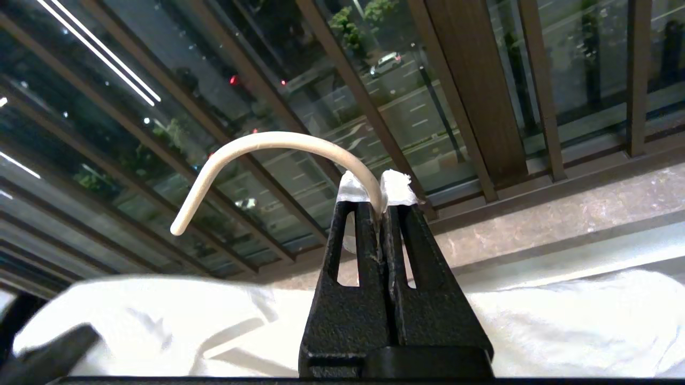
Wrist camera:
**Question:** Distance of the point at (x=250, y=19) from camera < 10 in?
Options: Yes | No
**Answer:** No

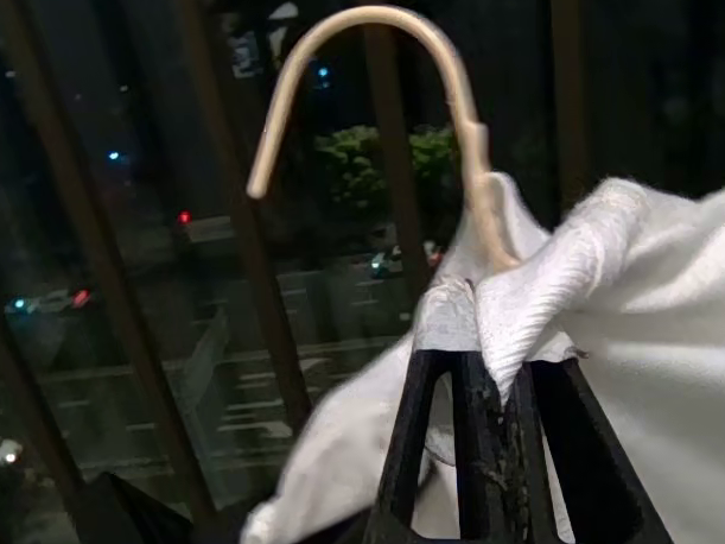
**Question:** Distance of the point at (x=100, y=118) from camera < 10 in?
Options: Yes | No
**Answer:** No

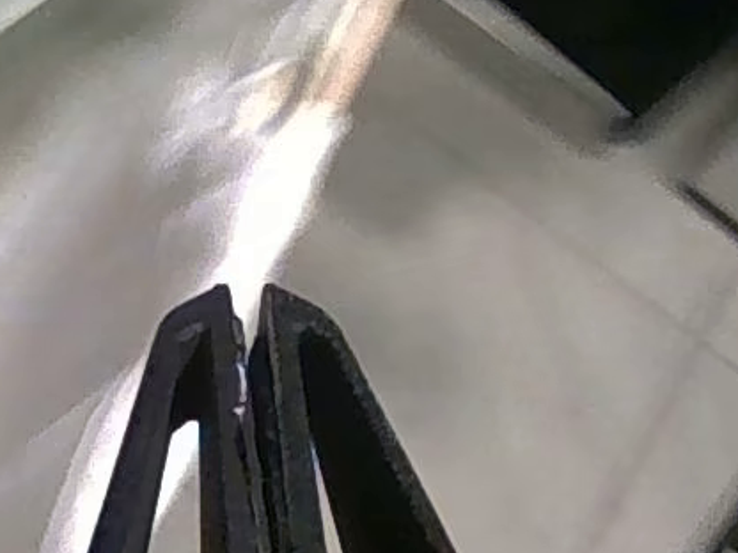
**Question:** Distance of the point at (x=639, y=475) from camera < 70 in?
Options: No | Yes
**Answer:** Yes

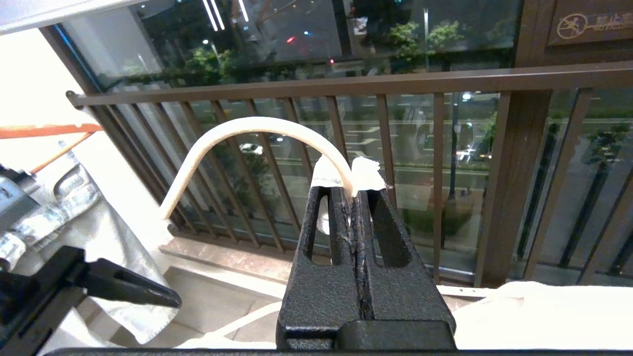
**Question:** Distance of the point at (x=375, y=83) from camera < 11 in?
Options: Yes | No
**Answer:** No

